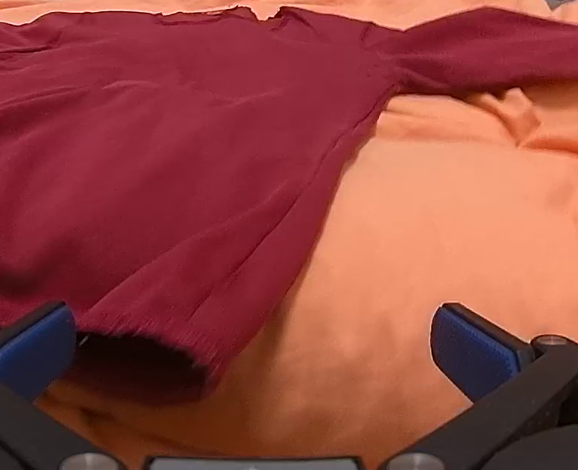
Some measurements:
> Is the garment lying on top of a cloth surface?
Yes, it is.
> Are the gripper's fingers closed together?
No, the two fingers are spread well apart.
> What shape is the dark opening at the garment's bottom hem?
It is a flattened, curved shape, a bit like a stretched half-oval.
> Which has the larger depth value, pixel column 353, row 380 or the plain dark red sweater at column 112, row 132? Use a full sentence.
Of the two, pixel column 353, row 380 and the plain dark red sweater at column 112, row 132, the farther is the plain dark red sweater at column 112, row 132.
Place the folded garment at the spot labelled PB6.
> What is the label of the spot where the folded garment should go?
The folded garment should go at the spot labelled PB6.
